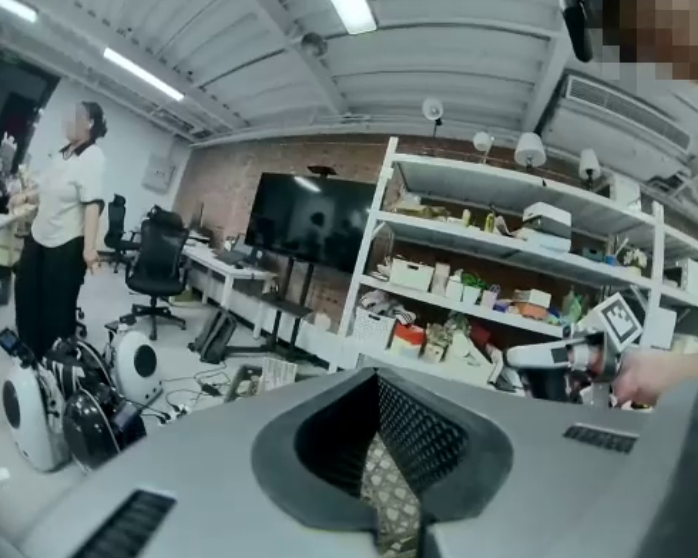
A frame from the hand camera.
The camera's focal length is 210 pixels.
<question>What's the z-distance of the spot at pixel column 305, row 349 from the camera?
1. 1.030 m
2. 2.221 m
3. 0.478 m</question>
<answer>2</answer>
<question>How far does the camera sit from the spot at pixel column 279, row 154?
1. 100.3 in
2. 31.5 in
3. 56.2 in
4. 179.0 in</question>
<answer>1</answer>
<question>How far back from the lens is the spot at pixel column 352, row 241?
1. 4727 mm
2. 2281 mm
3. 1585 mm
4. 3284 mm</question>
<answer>3</answer>
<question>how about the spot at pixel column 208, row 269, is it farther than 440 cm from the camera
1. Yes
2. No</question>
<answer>2</answer>
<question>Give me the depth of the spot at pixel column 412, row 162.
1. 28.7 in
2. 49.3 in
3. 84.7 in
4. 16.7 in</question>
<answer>2</answer>
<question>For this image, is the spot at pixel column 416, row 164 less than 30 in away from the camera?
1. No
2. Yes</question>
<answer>1</answer>
